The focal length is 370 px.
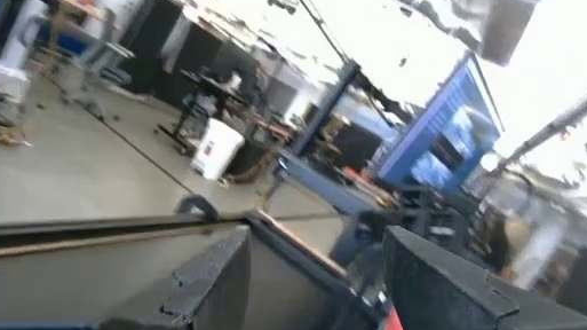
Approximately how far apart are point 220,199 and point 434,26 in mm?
3218

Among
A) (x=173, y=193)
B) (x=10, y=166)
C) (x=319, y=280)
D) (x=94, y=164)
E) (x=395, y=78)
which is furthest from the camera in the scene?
(x=395, y=78)

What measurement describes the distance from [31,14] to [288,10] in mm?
3257

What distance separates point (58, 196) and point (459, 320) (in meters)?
2.668

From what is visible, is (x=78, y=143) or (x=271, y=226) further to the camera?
(x=78, y=143)

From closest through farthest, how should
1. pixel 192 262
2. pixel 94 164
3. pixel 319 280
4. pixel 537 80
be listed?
pixel 192 262 < pixel 319 280 < pixel 94 164 < pixel 537 80

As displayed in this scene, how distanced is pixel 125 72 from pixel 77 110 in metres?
0.927

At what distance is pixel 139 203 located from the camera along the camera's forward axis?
2815 mm

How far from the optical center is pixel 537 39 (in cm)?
382.6

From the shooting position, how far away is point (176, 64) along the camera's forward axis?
5302 mm

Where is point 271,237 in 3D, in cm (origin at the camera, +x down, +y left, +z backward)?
(16.4, 4.9, -83.1)

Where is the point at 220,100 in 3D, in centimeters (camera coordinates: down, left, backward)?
(-88.9, 101.2, -513.0)

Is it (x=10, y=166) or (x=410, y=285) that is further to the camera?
(x=10, y=166)

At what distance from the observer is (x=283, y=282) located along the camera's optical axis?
66.8 centimetres

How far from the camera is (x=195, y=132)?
531.0 centimetres

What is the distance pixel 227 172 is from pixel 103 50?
6.730ft

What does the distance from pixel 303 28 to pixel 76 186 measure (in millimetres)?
3795

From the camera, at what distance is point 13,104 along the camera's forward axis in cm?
300.2

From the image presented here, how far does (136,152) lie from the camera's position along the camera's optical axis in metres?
3.845

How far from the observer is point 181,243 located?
0.600 m

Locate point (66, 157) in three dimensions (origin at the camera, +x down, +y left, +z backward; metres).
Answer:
(-0.058, 1.765, -2.833)

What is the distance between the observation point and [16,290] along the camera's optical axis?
0.339 m

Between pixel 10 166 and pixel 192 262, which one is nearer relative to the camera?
pixel 192 262
